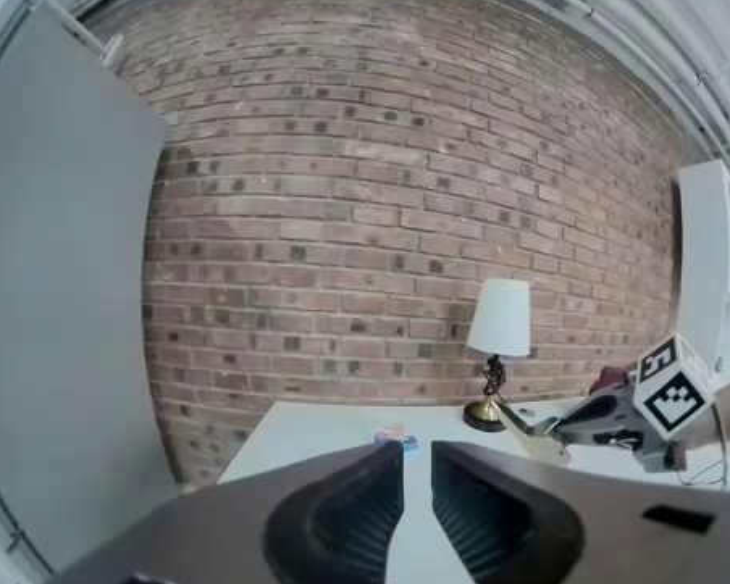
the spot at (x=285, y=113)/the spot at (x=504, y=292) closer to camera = spot at (x=504, y=292)
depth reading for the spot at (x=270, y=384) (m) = 0.646
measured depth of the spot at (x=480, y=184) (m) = 0.632
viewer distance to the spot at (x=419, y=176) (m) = 0.631
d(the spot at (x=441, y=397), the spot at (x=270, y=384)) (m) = 0.496
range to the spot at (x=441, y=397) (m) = 0.652
